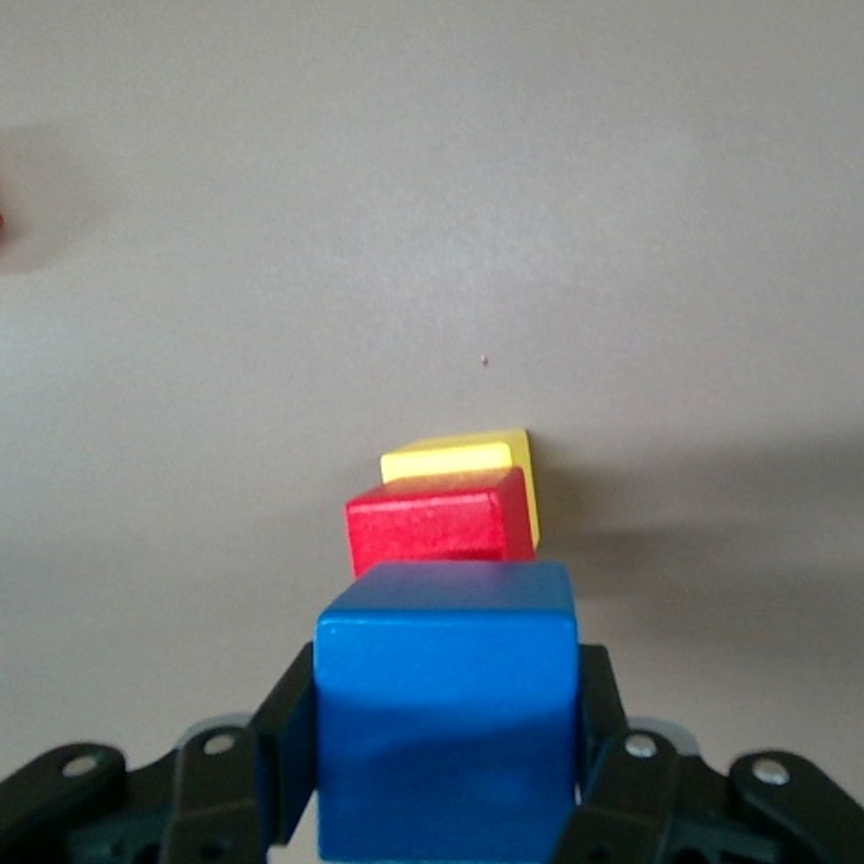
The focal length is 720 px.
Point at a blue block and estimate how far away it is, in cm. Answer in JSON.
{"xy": [446, 662], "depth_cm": 13.1}
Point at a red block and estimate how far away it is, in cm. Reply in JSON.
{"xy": [470, 514], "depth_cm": 21.2}
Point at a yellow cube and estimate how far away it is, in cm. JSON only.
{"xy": [483, 450], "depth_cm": 26.6}
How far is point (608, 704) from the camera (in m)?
0.129
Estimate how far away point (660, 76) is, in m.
0.283
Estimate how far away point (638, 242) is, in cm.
29.1
